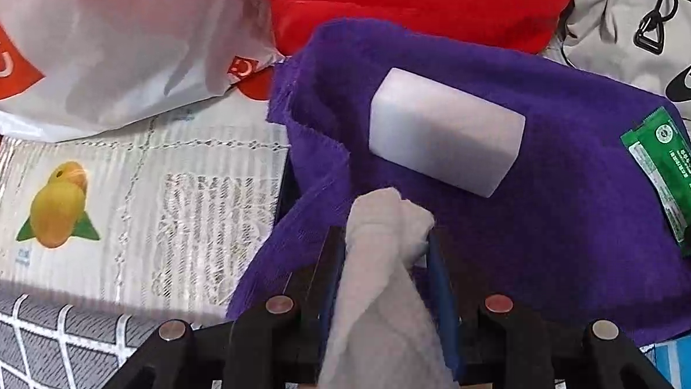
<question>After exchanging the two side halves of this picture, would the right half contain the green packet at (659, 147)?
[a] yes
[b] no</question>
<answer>b</answer>
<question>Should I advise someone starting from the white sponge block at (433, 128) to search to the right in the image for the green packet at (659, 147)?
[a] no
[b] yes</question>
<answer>b</answer>
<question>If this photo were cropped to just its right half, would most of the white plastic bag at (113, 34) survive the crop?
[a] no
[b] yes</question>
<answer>a</answer>
